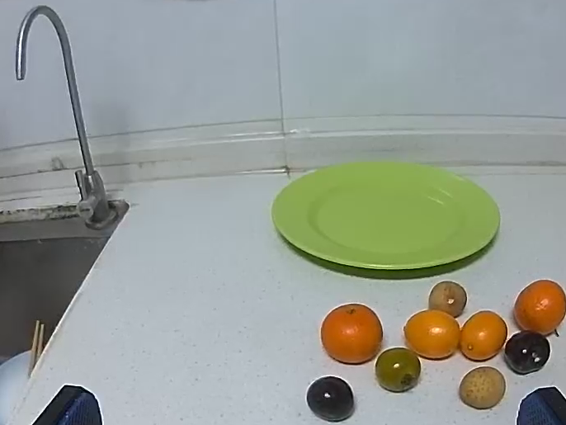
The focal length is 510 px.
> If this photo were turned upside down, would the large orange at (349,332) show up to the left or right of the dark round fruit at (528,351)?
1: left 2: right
2
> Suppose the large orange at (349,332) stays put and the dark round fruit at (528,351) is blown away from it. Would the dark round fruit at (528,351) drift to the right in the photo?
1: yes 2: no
1
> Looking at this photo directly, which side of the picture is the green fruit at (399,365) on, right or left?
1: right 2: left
1
